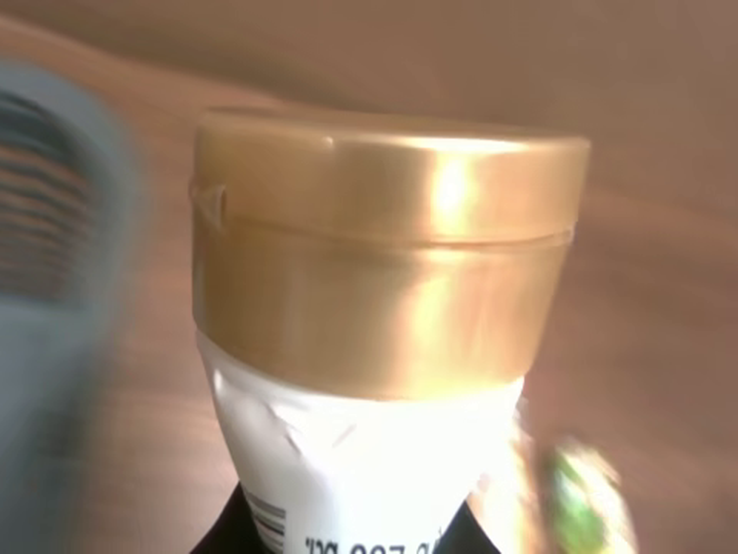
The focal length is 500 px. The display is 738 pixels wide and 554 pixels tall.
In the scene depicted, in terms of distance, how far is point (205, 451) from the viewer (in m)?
0.440

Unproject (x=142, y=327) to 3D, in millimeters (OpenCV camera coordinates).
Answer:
(-215, 47, 458)

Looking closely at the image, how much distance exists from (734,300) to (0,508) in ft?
3.015

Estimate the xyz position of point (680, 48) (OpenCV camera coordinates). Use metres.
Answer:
(0.337, -0.248, 0.562)

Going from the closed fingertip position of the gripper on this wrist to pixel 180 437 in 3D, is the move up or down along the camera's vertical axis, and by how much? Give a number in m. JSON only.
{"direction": "down", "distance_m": 0.111}

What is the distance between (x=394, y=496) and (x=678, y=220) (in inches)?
34.27

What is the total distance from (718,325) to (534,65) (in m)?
0.460

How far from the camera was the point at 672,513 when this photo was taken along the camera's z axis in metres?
0.592

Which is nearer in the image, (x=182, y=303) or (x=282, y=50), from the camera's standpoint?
(x=182, y=303)

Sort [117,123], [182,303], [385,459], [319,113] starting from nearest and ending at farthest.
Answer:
[385,459], [182,303], [117,123], [319,113]

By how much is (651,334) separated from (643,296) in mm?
54

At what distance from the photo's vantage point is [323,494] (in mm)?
62

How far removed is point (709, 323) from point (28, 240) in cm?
85.2

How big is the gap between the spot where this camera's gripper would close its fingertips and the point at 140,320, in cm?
42.1

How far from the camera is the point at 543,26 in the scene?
1.772 ft

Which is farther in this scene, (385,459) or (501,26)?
(501,26)

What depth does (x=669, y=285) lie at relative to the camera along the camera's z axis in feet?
2.388

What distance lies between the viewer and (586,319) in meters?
0.652

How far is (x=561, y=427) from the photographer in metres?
0.582

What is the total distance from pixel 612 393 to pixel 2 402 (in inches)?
25.11

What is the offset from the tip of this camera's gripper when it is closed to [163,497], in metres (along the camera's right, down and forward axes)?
(-0.169, 0.156, 0.320)

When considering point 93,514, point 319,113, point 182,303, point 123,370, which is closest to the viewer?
point 93,514

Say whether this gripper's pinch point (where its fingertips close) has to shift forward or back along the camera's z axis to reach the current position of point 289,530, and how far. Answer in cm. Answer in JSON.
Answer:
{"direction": "back", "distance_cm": 3.5}

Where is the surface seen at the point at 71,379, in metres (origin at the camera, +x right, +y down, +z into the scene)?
(-0.257, 0.089, 0.412)

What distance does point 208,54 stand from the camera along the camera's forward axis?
0.579m

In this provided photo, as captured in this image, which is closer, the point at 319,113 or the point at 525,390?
the point at 525,390

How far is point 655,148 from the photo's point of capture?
0.710 m
